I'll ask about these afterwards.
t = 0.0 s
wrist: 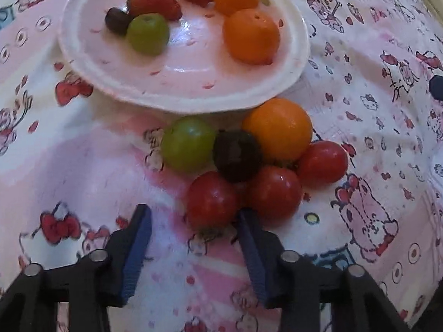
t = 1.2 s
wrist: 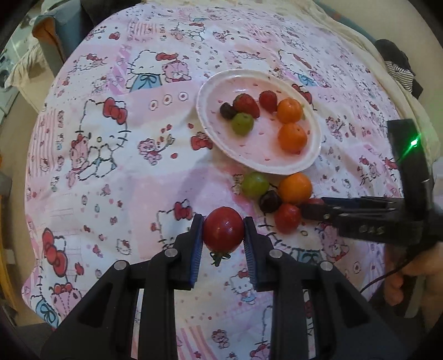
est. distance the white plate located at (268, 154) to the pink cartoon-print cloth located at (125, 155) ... 18.9 cm.
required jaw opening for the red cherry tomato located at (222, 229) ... 3.0 cm.
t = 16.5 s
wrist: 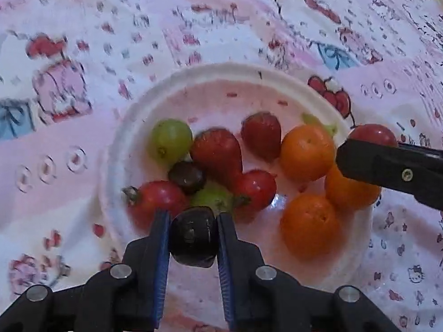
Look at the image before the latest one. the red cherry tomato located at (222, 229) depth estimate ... 10.4 cm.
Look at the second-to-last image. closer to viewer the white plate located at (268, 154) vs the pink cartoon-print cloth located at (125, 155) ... The pink cartoon-print cloth.
